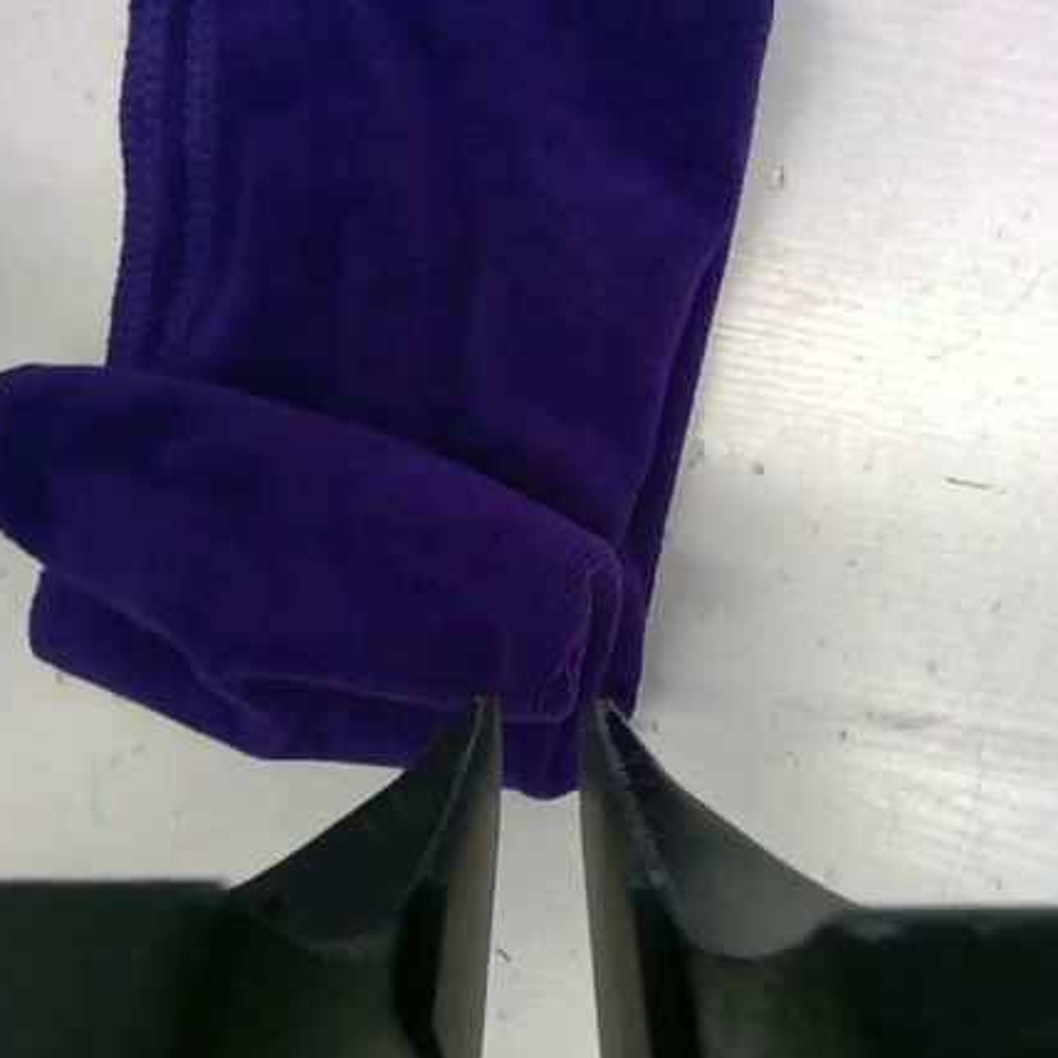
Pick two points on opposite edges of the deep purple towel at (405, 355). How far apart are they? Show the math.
Actual span ≈ 14.9 cm
Edge pixels: (117, 295), (688, 414)
Span in the image = √((688 - 117)² + (414 - 295)²) = 583 px
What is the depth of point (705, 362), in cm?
23.0
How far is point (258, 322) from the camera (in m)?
0.231
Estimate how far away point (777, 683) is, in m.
0.240
